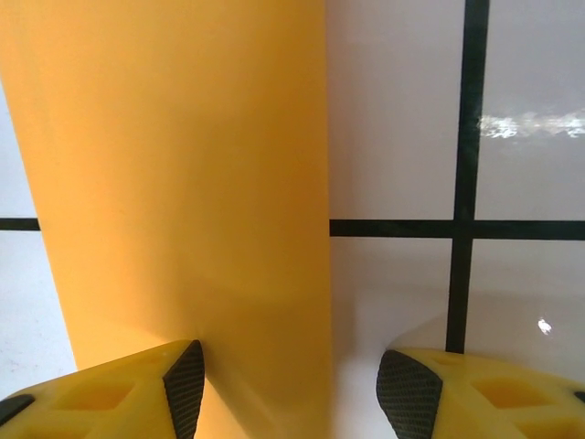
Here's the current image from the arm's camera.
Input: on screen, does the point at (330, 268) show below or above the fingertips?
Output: above
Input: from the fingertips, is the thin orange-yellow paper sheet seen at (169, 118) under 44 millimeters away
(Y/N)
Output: N
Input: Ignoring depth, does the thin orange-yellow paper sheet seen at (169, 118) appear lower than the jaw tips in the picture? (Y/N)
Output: N
